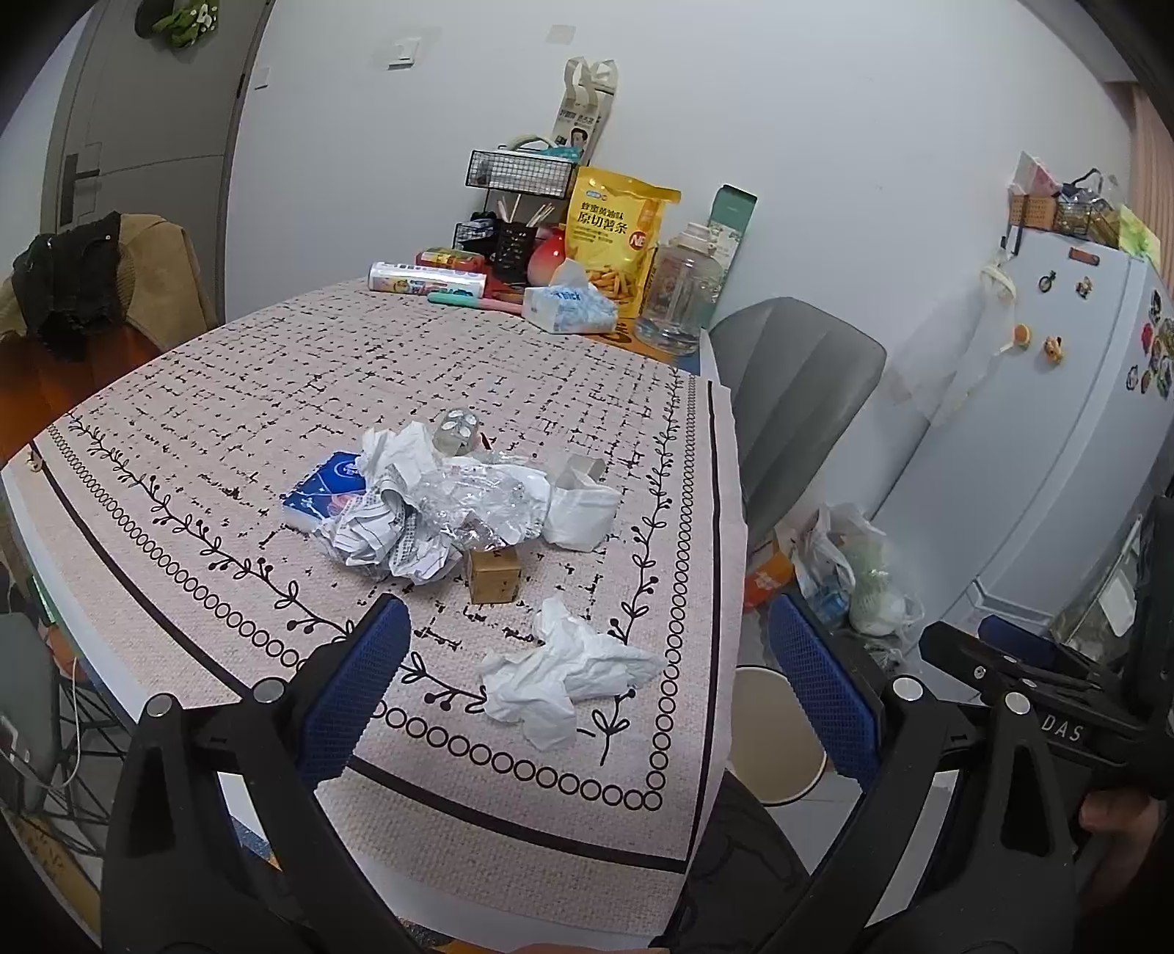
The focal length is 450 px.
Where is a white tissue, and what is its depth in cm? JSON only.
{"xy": [536, 687], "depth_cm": 17.7}
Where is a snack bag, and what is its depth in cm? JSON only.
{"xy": [613, 216], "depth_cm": 75.8}
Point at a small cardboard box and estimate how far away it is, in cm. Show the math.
Position in the image: (495, 571)
Edges: (468, 579), (520, 573)
Size in pixels = √((520 − 468)² + (579 − 573)²) = 52 px
Physical size ≈ 2.9 cm
Distance from the camera = focal length × physical size ÷ size in pixels = 450 × 2.9 ÷ 52 = 25.1 cm
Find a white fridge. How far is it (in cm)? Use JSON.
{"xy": [968, 518], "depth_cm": 79.0}
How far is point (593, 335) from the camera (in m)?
0.72
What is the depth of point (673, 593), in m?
0.30
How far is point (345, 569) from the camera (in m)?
0.24
